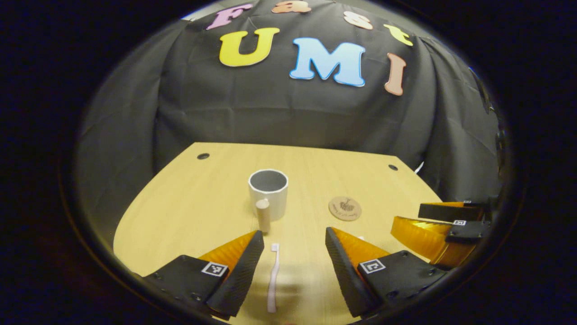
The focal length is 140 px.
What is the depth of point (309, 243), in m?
0.260
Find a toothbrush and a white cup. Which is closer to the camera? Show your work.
Toothbrush: at (275, 249), depth ≈ 24.5 cm
White cup: at (267, 179), depth ≈ 33.4 cm
Comparison: 24.5 < 33.4
Closer to the camera: toothbrush
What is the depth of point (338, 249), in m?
0.093
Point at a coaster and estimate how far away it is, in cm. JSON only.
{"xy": [345, 210], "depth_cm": 35.2}
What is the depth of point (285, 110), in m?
0.621
